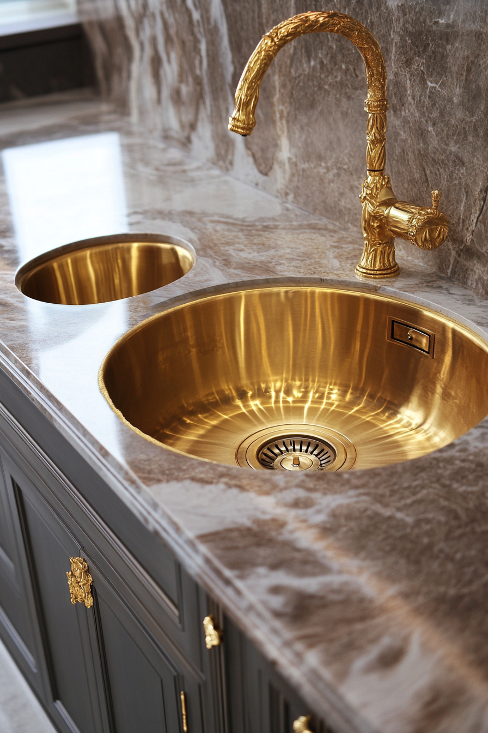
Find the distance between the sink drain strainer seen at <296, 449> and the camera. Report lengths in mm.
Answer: The camera is 1161 mm from the sink drain strainer seen at <296, 449>.
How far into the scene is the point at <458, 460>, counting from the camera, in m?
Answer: Around 0.926 m.
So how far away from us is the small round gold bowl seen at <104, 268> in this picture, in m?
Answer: The camera is 1.400 m from the small round gold bowl seen at <104, 268>.
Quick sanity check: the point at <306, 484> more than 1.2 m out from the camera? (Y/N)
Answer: N
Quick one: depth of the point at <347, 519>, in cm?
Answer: It's roughly 87.8 cm from the lens.
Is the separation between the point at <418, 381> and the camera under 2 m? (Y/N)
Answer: Y
